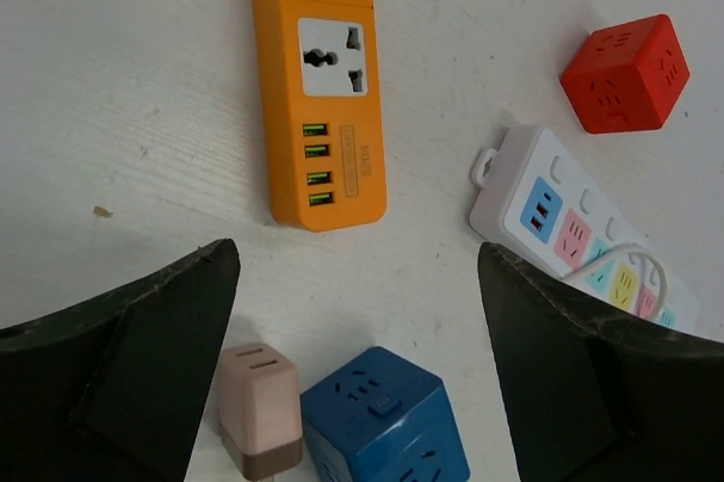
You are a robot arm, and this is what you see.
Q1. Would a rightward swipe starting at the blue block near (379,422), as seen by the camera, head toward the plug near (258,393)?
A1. No.

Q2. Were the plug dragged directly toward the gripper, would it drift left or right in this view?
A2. Right.

